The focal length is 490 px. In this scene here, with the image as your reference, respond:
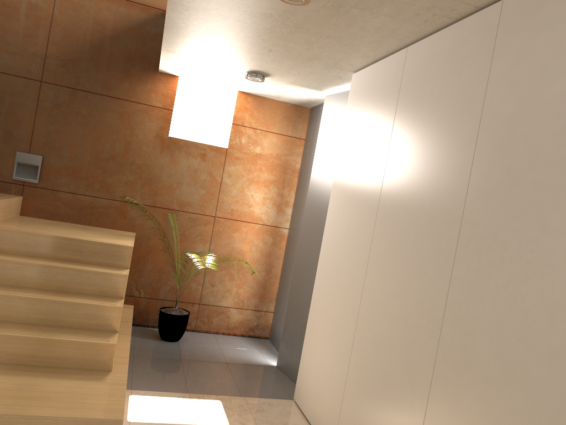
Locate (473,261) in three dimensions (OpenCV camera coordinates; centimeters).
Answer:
(78, 20, 201)

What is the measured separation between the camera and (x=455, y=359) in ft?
6.63

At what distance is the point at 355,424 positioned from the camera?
2.72 meters

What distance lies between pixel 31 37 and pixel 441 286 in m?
4.24

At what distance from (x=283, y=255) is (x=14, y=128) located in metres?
2.87

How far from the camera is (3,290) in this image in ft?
10.8

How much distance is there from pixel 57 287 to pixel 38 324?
0.32 meters

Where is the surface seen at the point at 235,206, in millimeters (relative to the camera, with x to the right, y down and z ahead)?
(-497, -66, 5100)

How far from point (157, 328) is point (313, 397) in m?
2.19

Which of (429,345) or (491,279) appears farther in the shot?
(429,345)

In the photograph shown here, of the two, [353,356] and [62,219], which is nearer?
[353,356]

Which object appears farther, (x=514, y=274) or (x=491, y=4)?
(x=491, y=4)

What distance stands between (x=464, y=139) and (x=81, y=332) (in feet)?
8.77

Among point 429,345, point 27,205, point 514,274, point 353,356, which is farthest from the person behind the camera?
point 27,205

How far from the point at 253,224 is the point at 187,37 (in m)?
2.17

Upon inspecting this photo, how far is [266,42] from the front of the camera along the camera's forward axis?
333 centimetres

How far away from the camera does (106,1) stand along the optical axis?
463 centimetres

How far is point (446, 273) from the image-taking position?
7.12ft

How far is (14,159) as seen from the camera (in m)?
4.51

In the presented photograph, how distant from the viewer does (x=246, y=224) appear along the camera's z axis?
5.14m

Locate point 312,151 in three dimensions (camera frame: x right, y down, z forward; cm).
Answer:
(30, -61, 494)

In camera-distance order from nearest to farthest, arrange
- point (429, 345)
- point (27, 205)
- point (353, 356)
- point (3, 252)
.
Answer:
point (429, 345)
point (353, 356)
point (3, 252)
point (27, 205)

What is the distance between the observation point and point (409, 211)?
255cm
